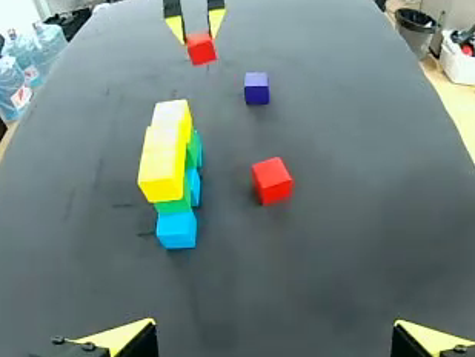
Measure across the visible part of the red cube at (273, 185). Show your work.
True span ~ 4.2 cm
Edges: (264, 160), (279, 200)
Span in the image = sqrt((279 - 264)**2 + (200 - 160)**2) = 43 px
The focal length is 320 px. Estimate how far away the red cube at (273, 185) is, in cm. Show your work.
Distance from the camera = focal length * true span / span in the image = 320 * 4.2 / 43 = 31.3 cm
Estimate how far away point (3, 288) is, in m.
0.270
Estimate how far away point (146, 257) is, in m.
0.296
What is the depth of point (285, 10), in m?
0.563
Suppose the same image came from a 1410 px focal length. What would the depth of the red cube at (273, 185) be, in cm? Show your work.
Distance from the camera = focal length * true span / span in the image = 1410 * 4.2 / 43 = 137.7 cm
